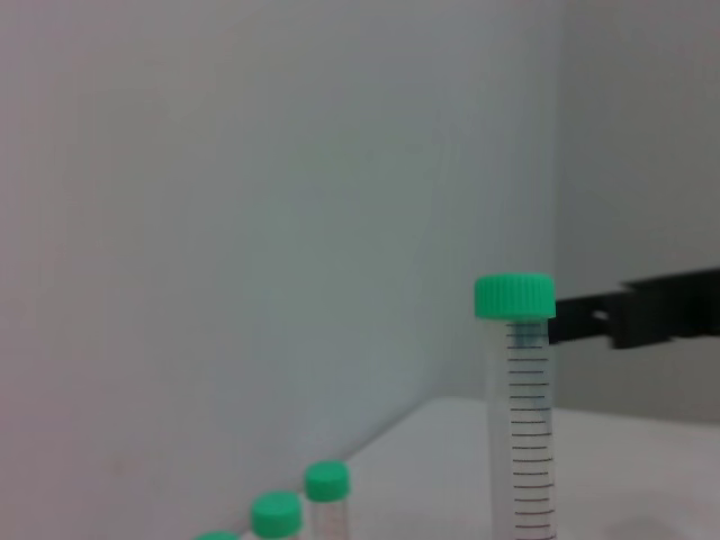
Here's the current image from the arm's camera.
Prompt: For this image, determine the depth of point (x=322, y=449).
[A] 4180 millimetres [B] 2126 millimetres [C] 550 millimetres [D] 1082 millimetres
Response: [C]

